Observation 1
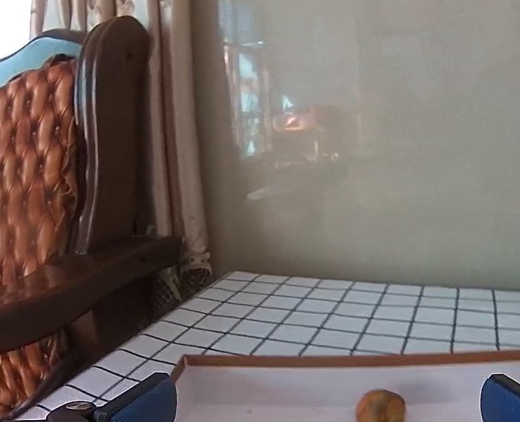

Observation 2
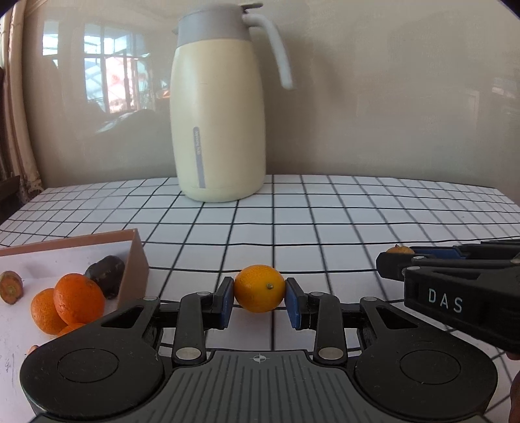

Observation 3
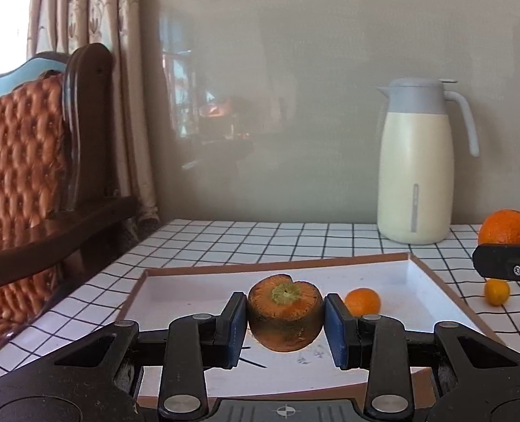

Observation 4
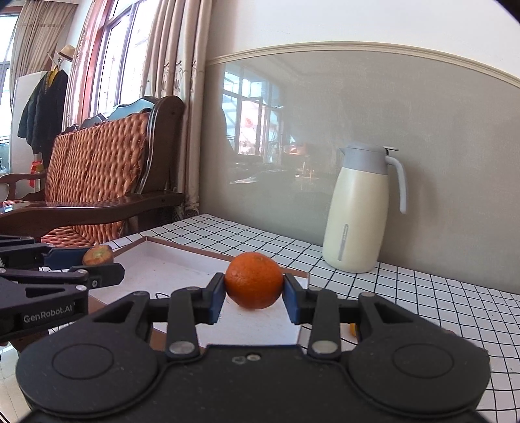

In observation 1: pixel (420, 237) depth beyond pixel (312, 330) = 13.0 centimetres
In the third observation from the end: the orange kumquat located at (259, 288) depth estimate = 14.0 centimetres
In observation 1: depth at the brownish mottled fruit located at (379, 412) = 29.3 centimetres
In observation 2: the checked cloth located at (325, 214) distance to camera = 29.6 centimetres
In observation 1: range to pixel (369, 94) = 62.7 centimetres
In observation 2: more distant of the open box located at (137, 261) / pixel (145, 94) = pixel (145, 94)
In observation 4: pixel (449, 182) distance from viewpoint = 44.5 centimetres
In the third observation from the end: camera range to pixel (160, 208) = 32.6 centimetres
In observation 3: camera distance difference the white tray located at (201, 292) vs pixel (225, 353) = 32.3 centimetres
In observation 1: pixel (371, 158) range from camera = 64.1 centimetres
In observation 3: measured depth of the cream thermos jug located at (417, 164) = 51.8 centimetres
